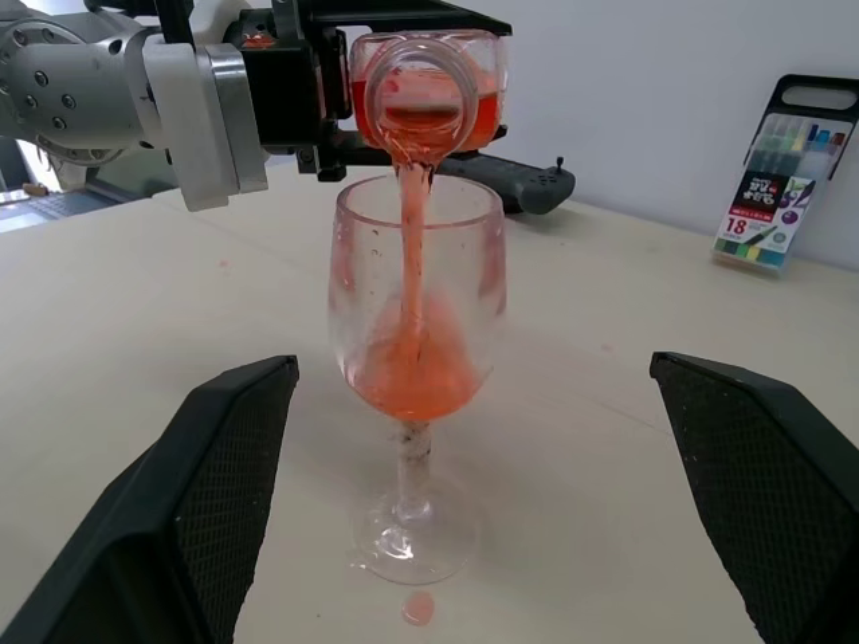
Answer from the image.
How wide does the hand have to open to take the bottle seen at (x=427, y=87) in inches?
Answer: ~2.1 in
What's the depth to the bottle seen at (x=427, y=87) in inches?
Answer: ~6.7 in
